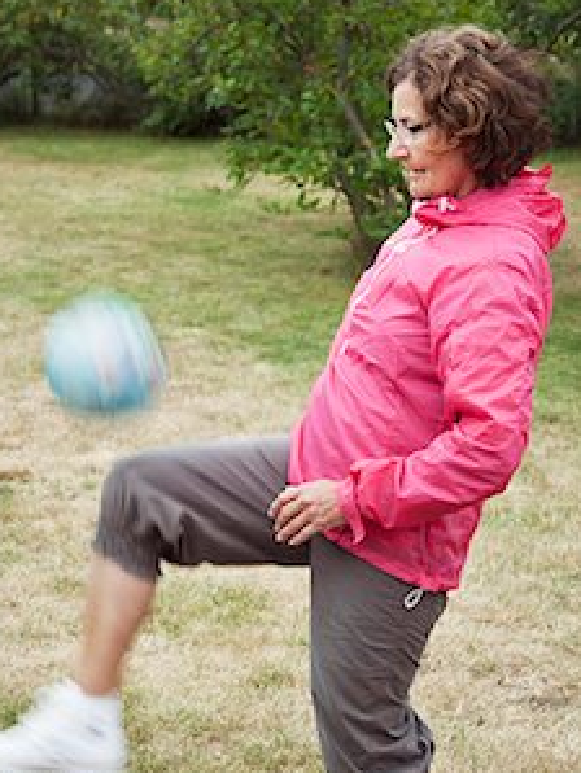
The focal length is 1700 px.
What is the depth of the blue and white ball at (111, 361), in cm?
326.6
